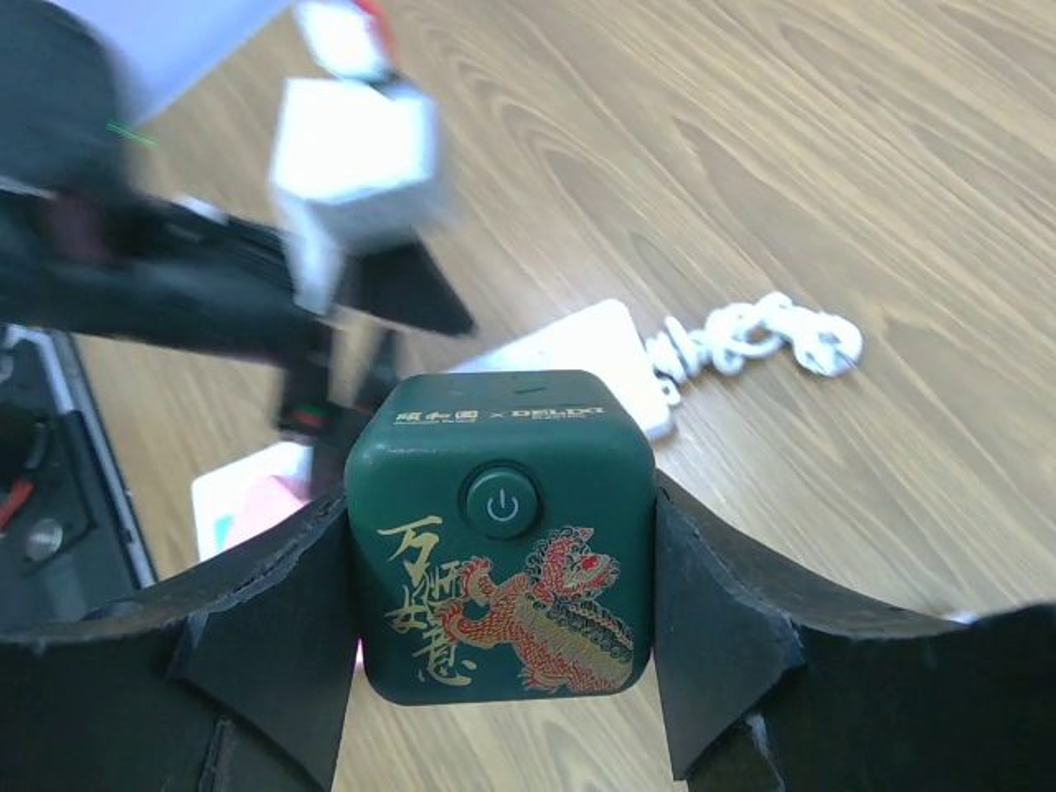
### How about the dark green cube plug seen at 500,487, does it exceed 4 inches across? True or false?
False.

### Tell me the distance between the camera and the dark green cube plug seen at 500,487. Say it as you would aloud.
Four inches.

